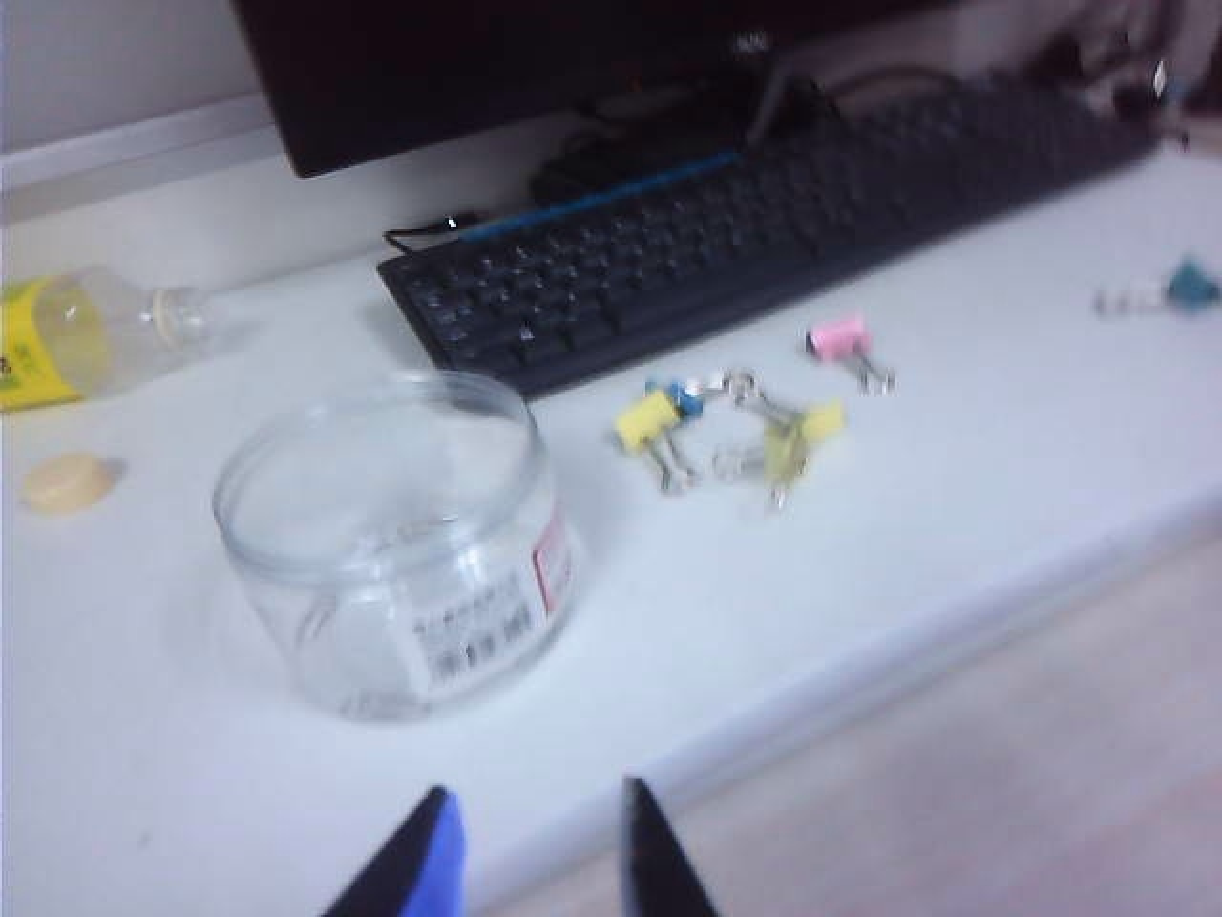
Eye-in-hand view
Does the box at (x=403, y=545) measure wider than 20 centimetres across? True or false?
False

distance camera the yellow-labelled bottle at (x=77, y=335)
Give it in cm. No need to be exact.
About 44 centimetres

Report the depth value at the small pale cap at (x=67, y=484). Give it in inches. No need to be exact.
About 15 inches

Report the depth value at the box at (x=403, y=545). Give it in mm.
About 232 millimetres

